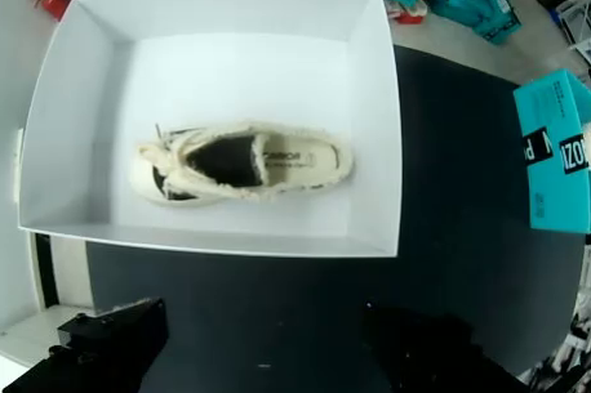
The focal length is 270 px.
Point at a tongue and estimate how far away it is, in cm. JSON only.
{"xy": [231, 162], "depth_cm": 27.9}
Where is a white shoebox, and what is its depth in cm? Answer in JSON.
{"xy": [220, 44], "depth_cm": 33.8}
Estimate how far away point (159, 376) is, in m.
0.347
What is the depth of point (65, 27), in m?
0.214
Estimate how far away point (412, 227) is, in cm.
34.7
